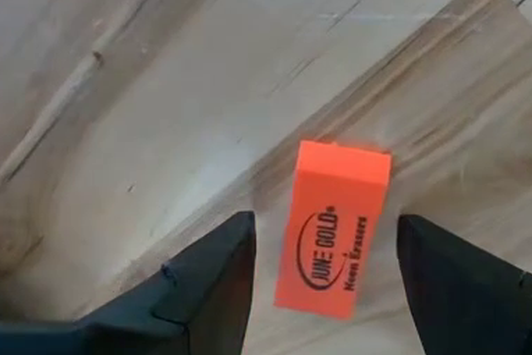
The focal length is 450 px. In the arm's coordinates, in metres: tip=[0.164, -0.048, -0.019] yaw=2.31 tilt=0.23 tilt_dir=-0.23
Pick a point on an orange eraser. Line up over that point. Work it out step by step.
Orange eraser: at (337, 188)
Spot straight below the gripper: (337, 235)
Error right in the image ≈ 0.000 m
Error up in the image ≈ 0.015 m
Image right, in the arm's axes = (cos(yaw), sin(yaw)) = (cos(2.31), sin(2.31)) = (-0.674, 0.739)
Image up, in the arm's axes = (-sin(yaw), cos(yaw)) = (-0.739, -0.674)
Move = error right * image right + error up * image up = 0.000 * (-0.674, 0.739) + 0.015 * (-0.739, -0.674) = (-0.011, -0.010) m
Goal = tip + move = (0.164, -0.048) + (-0.011, -0.010) = (0.153, -0.058) m
Length of the move = sqrt((-0.011)^2 + (-0.010)^2) = 0.015 m
Lined up already (within 0.02 m)? 0.015 < 0.02, so yes
